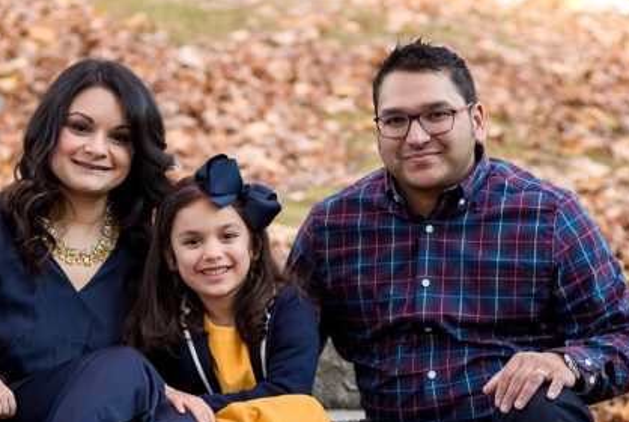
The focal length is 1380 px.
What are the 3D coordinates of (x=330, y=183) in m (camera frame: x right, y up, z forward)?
(0.09, 0.15, 7.66)

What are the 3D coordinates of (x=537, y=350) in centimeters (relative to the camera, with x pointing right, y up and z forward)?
(60, -37, 372)

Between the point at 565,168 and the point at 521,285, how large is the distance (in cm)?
445

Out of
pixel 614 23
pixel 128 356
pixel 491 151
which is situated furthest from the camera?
pixel 614 23

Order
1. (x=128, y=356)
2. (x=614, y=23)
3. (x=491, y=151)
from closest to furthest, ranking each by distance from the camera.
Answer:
(x=128, y=356) → (x=491, y=151) → (x=614, y=23)

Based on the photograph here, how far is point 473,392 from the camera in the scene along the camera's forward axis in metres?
3.61

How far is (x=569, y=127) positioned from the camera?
8732 millimetres

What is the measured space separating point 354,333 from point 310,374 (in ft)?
0.87

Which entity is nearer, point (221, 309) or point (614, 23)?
point (221, 309)

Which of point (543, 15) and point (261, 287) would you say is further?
point (543, 15)

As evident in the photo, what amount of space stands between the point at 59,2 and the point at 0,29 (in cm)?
98

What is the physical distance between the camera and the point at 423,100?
146 inches

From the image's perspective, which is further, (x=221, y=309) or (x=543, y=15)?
(x=543, y=15)

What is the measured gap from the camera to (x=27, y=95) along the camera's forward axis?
29.4 ft

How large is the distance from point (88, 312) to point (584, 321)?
1351mm

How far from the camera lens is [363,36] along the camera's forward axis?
1054 cm

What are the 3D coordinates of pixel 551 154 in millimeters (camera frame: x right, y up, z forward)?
(1410, 332, 8330)

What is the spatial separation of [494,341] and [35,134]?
1388 mm

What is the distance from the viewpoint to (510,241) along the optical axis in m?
3.71

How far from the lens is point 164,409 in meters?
3.44

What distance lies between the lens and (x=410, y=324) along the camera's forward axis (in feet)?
12.2

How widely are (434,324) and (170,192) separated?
82 centimetres

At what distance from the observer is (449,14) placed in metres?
11.6
